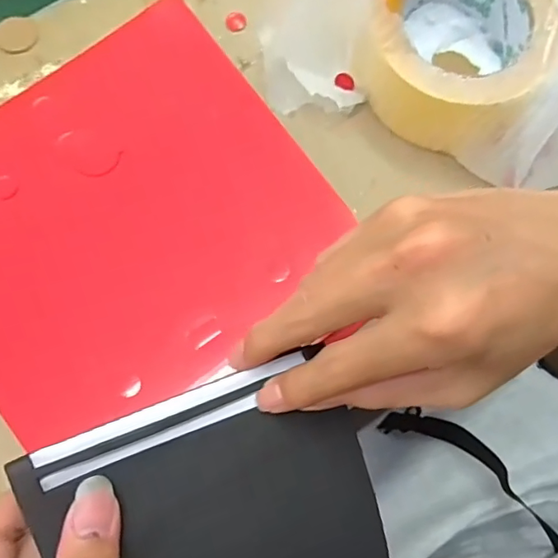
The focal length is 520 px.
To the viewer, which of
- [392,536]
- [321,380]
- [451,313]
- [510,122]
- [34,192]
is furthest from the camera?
[392,536]

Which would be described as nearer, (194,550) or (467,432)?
(194,550)

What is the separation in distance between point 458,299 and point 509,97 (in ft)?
0.652

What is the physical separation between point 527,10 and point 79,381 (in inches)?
13.54

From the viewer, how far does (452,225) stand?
0.513 ft

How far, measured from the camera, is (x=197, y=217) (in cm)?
33.7

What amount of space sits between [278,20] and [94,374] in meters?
0.246

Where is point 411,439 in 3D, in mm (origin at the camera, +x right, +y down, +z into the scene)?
(128, 155, 489)

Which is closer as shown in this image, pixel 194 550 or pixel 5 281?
pixel 194 550

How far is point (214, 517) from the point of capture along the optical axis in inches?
8.15

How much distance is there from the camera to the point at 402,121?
341mm

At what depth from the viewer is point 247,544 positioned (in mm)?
208

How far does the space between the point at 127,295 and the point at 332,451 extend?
0.567ft

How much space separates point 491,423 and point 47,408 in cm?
36.1

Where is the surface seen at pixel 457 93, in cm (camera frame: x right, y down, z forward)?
(10.2, -10.5, 29.7)

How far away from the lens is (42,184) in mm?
335

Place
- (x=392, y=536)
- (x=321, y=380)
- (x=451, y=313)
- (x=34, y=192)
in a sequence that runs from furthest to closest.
1. (x=392, y=536)
2. (x=34, y=192)
3. (x=321, y=380)
4. (x=451, y=313)

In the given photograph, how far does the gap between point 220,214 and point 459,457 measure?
31.7 cm

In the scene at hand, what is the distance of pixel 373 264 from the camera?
16.4cm

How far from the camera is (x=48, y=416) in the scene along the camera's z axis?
12.05 inches

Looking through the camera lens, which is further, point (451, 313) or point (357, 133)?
point (357, 133)

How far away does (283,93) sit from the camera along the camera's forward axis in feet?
1.169

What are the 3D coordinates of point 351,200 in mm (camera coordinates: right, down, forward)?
(48, -51, 342)
